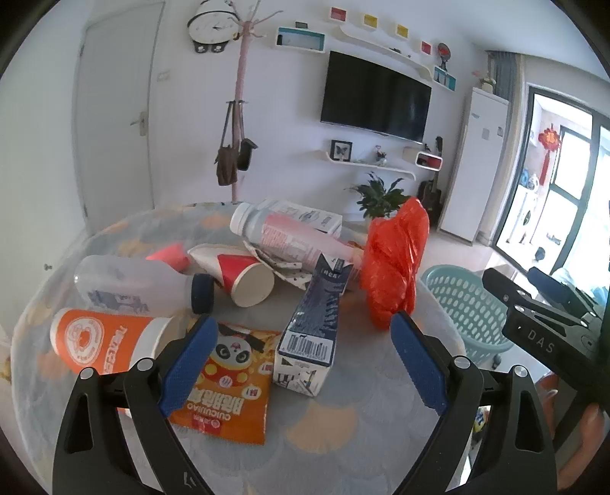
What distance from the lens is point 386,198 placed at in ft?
6.109

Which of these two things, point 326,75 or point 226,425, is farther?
point 326,75

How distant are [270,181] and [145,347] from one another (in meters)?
1.825

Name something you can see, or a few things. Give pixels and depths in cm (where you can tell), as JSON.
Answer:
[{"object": "dark cap", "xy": [203, 294], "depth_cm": 19.6}, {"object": "dark blue carton", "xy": [317, 324], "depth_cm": 17.1}, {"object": "desk", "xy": [343, 427], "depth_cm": 14.5}, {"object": "pink-labelled bottle", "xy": [290, 236], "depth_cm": 25.8}, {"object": "red paper cup", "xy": [248, 278], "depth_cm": 22.0}, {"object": "orange paper cup", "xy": [103, 339]}]

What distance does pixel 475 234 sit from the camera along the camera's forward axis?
214.9cm

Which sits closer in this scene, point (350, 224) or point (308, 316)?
point (308, 316)

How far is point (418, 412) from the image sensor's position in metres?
0.155

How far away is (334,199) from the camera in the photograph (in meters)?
2.070

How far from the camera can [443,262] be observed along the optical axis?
1815mm

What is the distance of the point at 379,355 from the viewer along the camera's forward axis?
0.684ft

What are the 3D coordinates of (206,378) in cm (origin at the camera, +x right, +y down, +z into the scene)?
(-8.0, 10.2, 15.7)

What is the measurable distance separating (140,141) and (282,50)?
1.267 meters

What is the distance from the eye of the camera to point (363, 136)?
181.2 centimetres

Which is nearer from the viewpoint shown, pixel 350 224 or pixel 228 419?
pixel 228 419

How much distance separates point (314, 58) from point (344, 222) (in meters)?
1.503

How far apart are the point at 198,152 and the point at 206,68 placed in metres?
0.667

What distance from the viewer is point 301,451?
0.409 ft

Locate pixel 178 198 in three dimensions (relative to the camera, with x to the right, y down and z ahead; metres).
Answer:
(-1.032, -0.439, 1.676)
